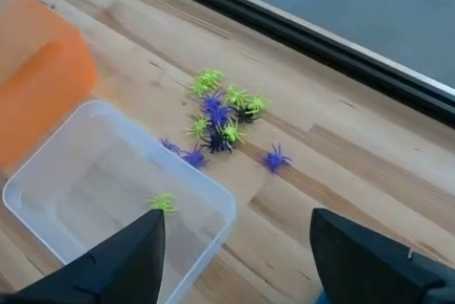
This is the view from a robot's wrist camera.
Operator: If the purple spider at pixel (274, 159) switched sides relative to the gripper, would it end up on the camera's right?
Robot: no
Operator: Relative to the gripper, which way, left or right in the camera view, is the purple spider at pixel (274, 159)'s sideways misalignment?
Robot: right
